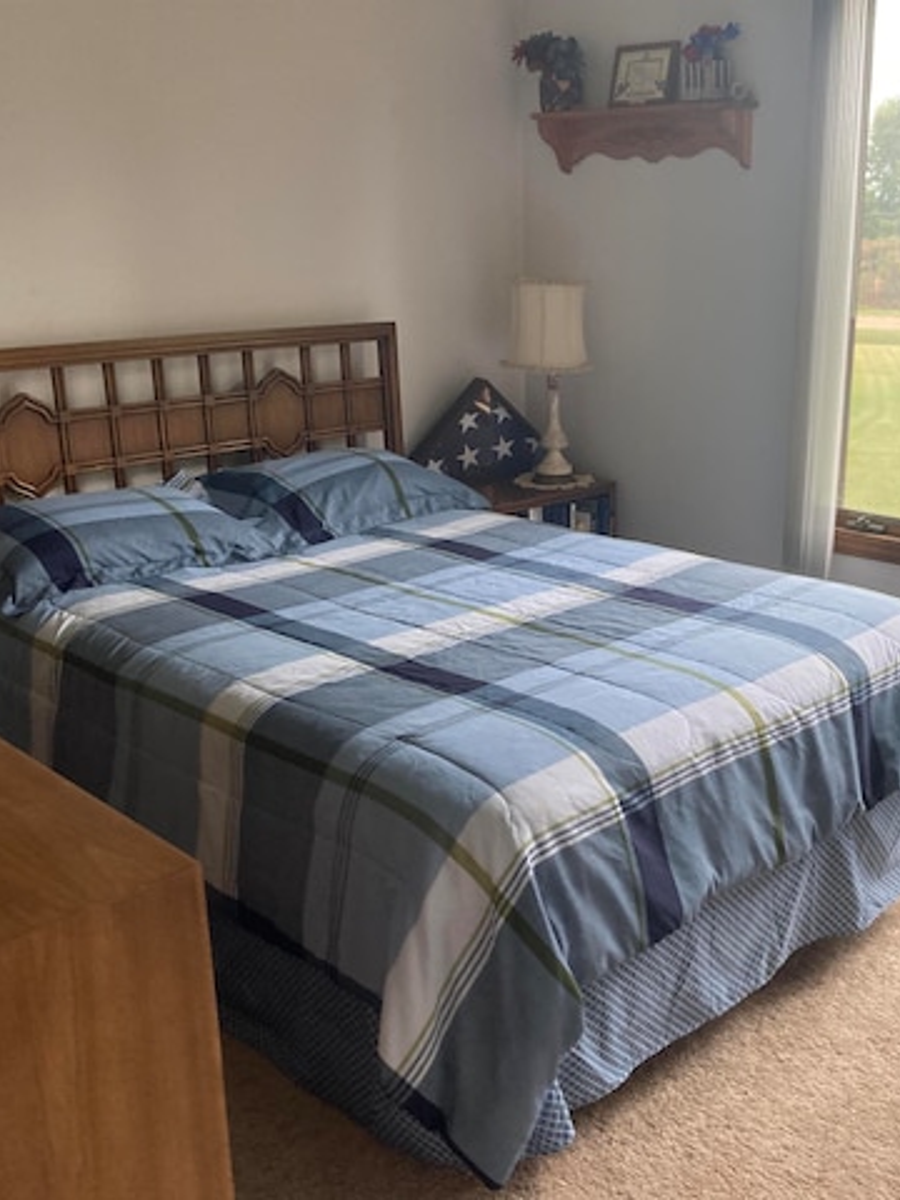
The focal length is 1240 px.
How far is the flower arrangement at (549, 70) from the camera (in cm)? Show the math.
Opposite edges: (548, 30), (548, 112)
Real span ≈ 25.7 cm
Apparent span = 112 - 30 = 82 px
Distance from the camera = focal length * real span / apparent span = 1240 * 25.7 / 82 = 388.6 cm
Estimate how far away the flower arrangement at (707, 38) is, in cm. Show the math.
Opposite edges: (683, 45), (737, 38)
Real span ≈ 15.9 cm
Apparent span = sqrt((737 - 683)^2 + (45 - 38)^2) = 54 px
Distance from the camera = focal length * real span / apparent span = 1240 * 15.9 / 54 = 365.1 cm
